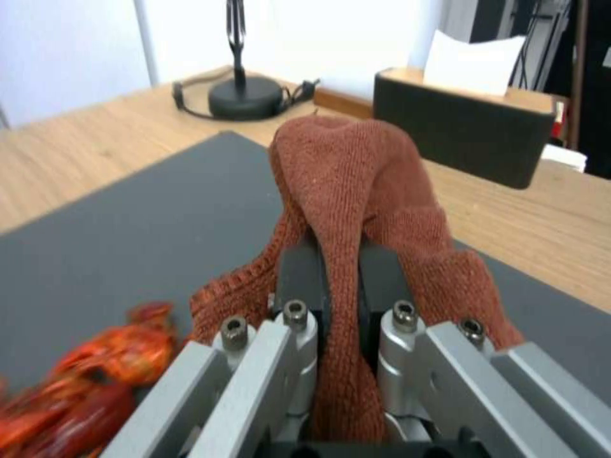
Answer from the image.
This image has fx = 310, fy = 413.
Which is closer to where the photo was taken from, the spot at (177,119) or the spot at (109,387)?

spot at (109,387)

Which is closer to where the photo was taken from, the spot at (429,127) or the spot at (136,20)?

spot at (429,127)

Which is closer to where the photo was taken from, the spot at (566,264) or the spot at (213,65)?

spot at (566,264)

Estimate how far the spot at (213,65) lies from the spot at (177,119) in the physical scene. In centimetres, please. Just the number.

36.3

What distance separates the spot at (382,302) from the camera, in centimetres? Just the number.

9.5

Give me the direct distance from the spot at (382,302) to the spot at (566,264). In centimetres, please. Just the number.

33.2

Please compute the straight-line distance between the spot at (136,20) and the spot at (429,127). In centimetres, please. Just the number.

95.7

